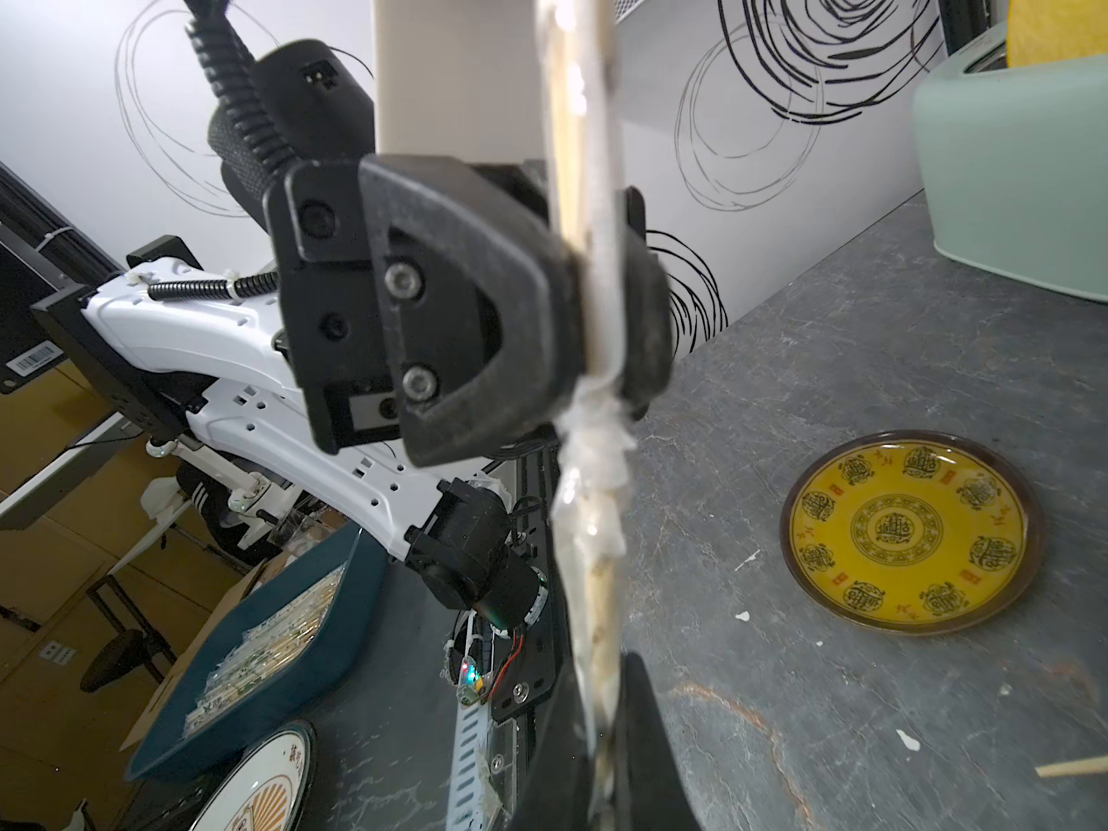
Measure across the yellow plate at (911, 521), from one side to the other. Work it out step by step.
Real span: about 14.2 cm
Opposite edges: (912, 431), (912, 633)
Apparent span = 633 - 431 = 202 px
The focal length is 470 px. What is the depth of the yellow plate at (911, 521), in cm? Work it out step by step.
Depth = focal length * real span / apparent span = 470 * 14.2 / 202 = 33.0 cm
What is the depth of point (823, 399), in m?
0.448
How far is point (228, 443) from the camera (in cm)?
35.0
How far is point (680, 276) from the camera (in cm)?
67.4
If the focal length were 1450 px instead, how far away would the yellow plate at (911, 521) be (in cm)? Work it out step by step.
Depth = focal length * real span / apparent span = 1450 * 14.2 / 202 = 101.9 cm
